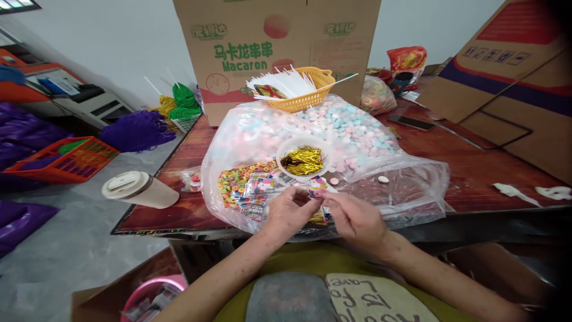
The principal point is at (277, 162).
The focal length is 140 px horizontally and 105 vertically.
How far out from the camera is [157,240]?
96.1 cm

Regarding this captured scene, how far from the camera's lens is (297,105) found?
1.455 feet

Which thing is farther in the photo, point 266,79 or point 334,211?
point 266,79

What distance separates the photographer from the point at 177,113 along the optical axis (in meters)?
1.58

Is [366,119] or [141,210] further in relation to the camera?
[366,119]

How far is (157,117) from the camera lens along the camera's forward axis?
68.68 inches

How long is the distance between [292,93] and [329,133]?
0.21 metres

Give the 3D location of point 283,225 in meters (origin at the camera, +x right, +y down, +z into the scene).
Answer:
(0.009, 0.123, 0.207)

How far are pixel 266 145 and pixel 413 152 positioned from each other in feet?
1.70

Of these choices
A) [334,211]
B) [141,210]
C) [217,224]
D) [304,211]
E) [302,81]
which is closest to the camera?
[334,211]

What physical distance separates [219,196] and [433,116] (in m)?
1.00

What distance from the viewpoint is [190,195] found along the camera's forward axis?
43.6 centimetres

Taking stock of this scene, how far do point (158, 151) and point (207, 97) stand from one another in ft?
4.65

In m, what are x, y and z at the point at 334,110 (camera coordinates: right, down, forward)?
(0.193, -0.234, 0.475)

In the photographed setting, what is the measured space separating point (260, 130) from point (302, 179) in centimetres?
25.0

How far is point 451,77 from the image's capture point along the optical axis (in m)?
0.55

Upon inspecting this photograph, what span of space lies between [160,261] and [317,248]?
89.5cm

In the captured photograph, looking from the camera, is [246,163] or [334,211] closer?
[334,211]

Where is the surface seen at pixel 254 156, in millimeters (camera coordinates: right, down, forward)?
(-76, -28, 453)

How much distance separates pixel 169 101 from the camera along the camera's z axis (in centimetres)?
161.6

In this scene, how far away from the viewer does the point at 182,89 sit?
1.55m

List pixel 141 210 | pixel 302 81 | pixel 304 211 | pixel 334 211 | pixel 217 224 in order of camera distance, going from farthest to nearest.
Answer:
pixel 302 81 → pixel 141 210 → pixel 217 224 → pixel 304 211 → pixel 334 211

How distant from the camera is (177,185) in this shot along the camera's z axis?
1.558 ft
